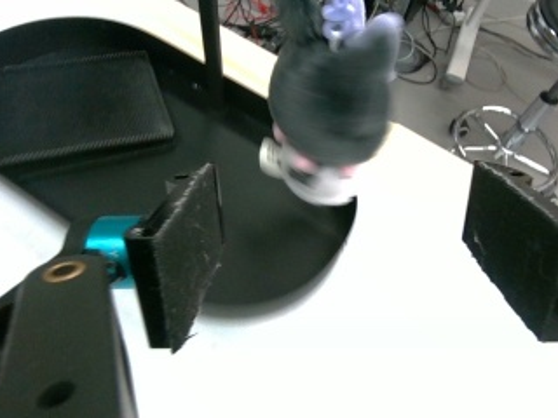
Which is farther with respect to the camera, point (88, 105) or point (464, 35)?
point (464, 35)

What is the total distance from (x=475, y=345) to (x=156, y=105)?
284 mm

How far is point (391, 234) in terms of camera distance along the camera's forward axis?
10.56 inches

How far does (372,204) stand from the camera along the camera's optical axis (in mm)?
280

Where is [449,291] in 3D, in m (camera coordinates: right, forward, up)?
(0.116, 0.249, -0.057)

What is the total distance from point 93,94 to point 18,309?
27.0 cm

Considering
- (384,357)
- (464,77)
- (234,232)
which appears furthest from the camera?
(464,77)

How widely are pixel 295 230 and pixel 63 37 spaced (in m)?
0.25

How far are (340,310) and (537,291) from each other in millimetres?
166

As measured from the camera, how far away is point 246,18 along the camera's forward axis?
1.34m

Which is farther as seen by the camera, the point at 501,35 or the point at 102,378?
the point at 501,35

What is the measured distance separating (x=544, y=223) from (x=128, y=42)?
13.38 inches

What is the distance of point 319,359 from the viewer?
0.725 ft

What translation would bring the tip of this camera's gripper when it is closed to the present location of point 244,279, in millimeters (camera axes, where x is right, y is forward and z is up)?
(-40, 129, -38)

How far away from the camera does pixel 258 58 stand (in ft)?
1.21

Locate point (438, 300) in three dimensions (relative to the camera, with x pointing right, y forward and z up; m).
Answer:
(0.107, 0.245, -0.061)

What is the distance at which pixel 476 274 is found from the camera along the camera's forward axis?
0.26 metres

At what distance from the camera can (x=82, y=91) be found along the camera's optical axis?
0.967 feet

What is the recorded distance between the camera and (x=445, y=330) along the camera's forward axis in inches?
9.26

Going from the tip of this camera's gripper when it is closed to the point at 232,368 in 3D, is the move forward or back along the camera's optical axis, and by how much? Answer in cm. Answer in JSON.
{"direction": "forward", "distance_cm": 10.4}

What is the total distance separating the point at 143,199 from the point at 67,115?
84 millimetres

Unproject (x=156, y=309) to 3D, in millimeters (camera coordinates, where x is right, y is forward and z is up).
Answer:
(-24, 78, -20)

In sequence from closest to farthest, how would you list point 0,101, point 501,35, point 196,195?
point 196,195 → point 0,101 → point 501,35

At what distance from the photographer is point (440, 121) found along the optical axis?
1260 mm

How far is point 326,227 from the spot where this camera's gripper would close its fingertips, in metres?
0.15

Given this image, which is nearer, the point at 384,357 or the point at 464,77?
the point at 384,357

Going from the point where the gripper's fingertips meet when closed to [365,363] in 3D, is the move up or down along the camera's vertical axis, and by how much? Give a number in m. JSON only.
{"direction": "down", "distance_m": 0.086}
